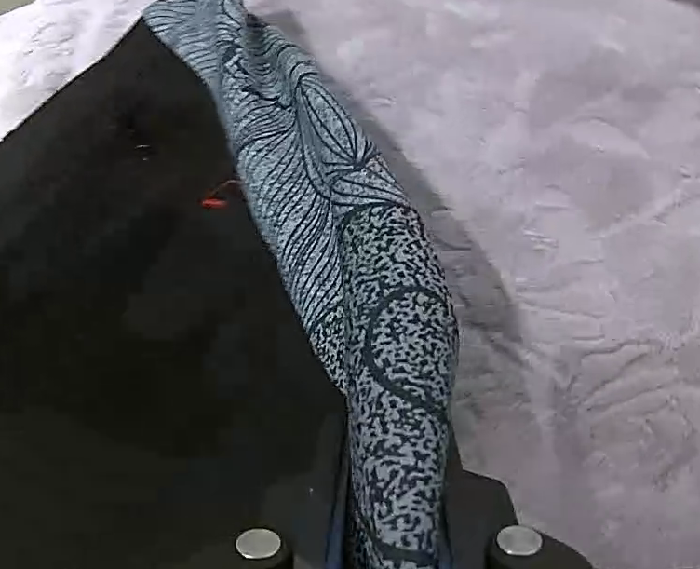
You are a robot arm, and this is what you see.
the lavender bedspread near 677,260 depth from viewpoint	13.9 cm
